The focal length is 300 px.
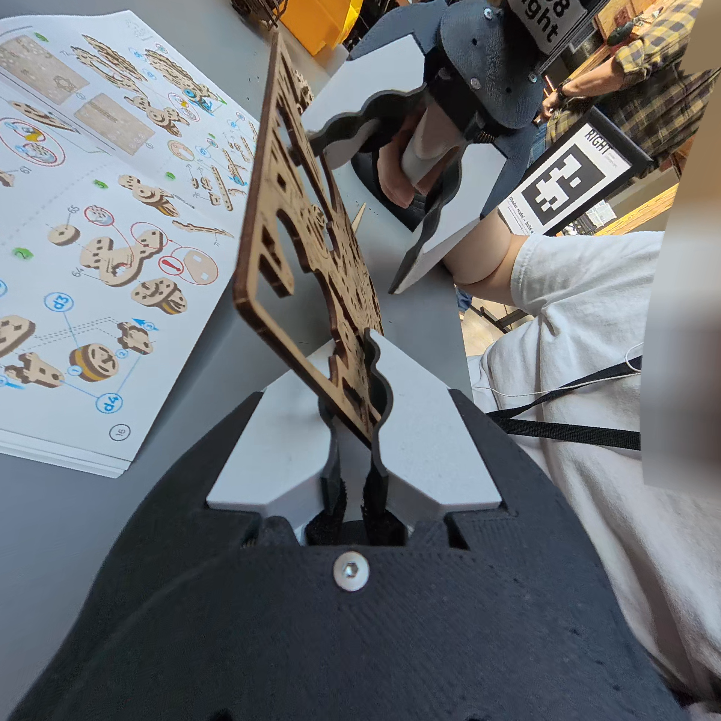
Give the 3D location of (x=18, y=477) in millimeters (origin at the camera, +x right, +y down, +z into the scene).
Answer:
(-110, 38, 98)

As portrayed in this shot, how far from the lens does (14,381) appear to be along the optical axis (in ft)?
0.34

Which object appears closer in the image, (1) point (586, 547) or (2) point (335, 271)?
(1) point (586, 547)

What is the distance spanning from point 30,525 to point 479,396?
358 millimetres

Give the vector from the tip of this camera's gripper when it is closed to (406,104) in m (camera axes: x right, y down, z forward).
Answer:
(0.025, -0.120, 0.007)

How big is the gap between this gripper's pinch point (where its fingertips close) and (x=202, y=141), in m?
0.19

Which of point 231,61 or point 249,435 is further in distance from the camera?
point 231,61

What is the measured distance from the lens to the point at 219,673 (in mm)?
40

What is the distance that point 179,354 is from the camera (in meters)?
0.14

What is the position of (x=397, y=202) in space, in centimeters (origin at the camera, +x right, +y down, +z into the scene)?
(2.9, -12.5, 23.9)

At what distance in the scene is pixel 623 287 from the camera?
325 millimetres

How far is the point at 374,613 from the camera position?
4.5 cm

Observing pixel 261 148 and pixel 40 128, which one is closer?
pixel 261 148

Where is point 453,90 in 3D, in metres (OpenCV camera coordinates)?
(0.052, -0.150, 0.168)

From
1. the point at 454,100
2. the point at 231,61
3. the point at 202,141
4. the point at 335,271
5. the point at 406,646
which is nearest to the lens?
the point at 406,646

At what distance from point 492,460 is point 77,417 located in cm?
14.0

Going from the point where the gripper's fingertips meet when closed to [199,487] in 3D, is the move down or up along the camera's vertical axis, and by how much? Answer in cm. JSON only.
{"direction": "down", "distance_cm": 4.3}

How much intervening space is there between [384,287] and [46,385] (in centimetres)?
25.0

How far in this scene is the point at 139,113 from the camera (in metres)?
0.18

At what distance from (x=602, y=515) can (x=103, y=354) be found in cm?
36.1

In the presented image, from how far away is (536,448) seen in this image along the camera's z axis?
1.007 ft

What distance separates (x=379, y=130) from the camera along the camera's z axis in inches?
7.22

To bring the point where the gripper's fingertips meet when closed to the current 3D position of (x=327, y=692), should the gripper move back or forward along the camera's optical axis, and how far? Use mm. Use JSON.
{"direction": "back", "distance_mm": 114}

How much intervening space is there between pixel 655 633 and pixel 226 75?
0.57 metres

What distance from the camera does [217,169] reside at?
0.684ft

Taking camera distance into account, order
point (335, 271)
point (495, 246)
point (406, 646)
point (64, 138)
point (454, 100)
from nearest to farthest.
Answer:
point (406, 646), point (335, 271), point (64, 138), point (454, 100), point (495, 246)

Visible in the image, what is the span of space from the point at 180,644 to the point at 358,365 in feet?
0.29
